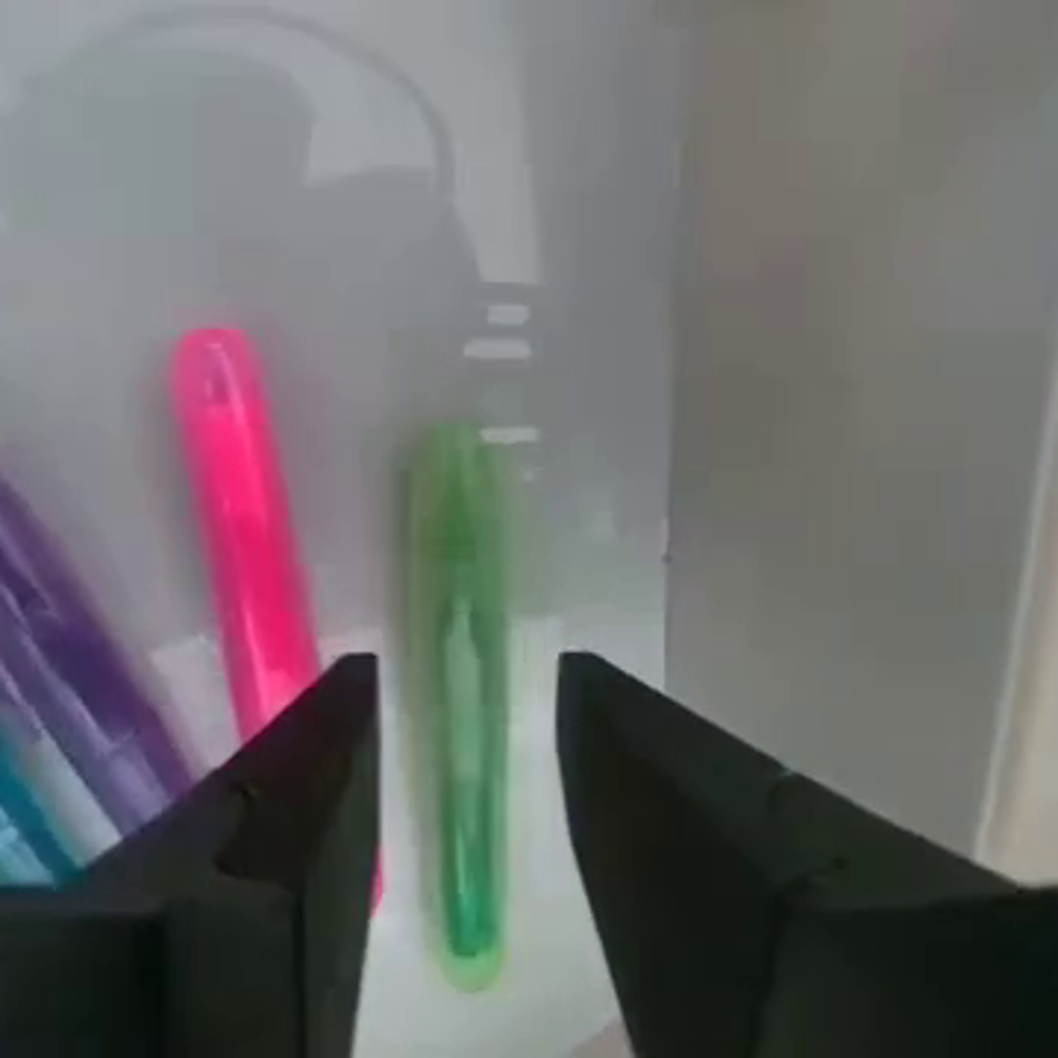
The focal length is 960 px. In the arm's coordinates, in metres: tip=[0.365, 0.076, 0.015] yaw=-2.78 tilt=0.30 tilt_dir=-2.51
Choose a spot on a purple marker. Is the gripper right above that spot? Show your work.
Purple marker: at (1, 589)
Going straight down, the gripper lands at: (423, 642)
Offset right in the image ~ -0.052 m
Offset up in the image ~ 0.012 m
Image right, in the arm's axes = (cos(yaw), sin(yaw)) = (cos(-2.78), sin(-2.78)) = (-0.935, -0.354)
Image up, in the arm's axes = (-sin(yaw), cos(yaw)) = (0.354, -0.935)
Move = offset right * image right + offset up * image up = -0.052 * (-0.935, -0.354) + 0.012 * (0.354, -0.935) = (0.053, 0.007) m
Target = tip + move = (0.365, 0.076) + (0.053, 0.007) = (0.418, 0.083) m
Distance to move = sqrt(0.053**2 + 0.007**2) = 0.053 m
Lined up (within 0.02 m)? 0.053 >= 0.02, so no
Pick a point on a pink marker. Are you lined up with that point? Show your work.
Pink marker: at (268, 636)
Going straight down, the gripper lands at: (423, 642)
Offset right in the image ~ -0.020 m
Offset up in the image ~ 0.002 m
Image right, in the arm's axes = (cos(yaw), sin(yaw)) = (cos(-2.78), sin(-2.78)) = (-0.935, -0.354)
Image up, in the arm's axes = (-sin(yaw), cos(yaw)) = (0.354, -0.935)
Move = offset right * image right + offset up * image up = -0.020 * (-0.935, -0.354) + 0.002 * (0.354, -0.935) = (0.019, 0.005) m
Target = tip + move = (0.365, 0.076) + (0.019, 0.005) = (0.384, 0.081) m
Distance to move = sqrt(0.019**2 + 0.005**2) = 0.01965 m
Lined up (within 0.02 m)? 0.01965 < 0.02, so yes
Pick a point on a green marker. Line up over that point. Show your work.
Green marker: at (456, 486)
Going straight down, the gripper lands at: (423, 642)
Offset right in the image ~ 0.004 m
Offset up in the image ~ 0.021 m
Image right, in the arm's axes = (cos(yaw), sin(yaw)) = (cos(-2.78), sin(-2.78)) = (-0.935, -0.354)
Image up, in the arm's axes = (-sin(yaw), cos(yaw)) = (0.354, -0.935)
Move = offset right * image right + offset up * image up = 0.004 * (-0.935, -0.354) + 0.021 * (0.354, -0.935) = (0.004, -0.021) m
Target = tip + move = (0.365, 0.076) + (0.004, -0.021) = (0.369, 0.055) m
Distance to move = sqrt(0.004**2 + (-0.021)**2) = 0.021 m
Lined up before the move (within 0.02 m)? 0.021 >= 0.02, so no
